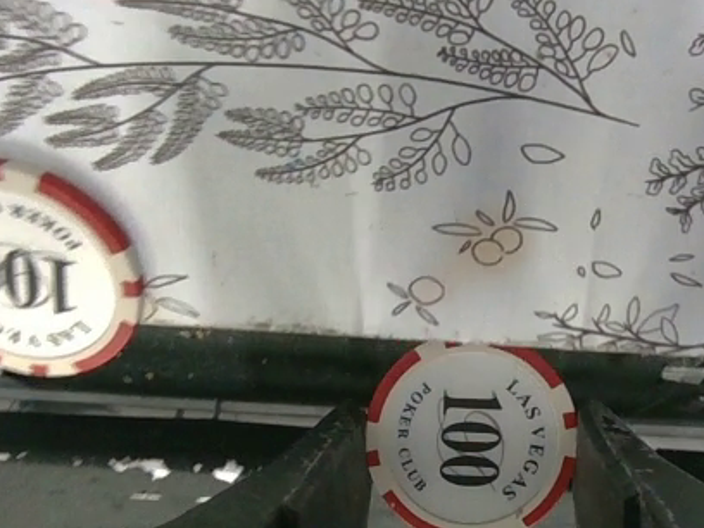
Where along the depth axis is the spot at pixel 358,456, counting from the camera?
About 12.8 cm.

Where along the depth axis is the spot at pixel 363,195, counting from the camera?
About 12.3 cm.

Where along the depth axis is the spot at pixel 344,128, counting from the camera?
About 11.8 cm.

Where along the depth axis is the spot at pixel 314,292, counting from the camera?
About 13.3 cm.

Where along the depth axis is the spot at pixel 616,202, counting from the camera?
About 11.7 cm.

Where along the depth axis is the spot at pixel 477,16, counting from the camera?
About 10.8 cm.

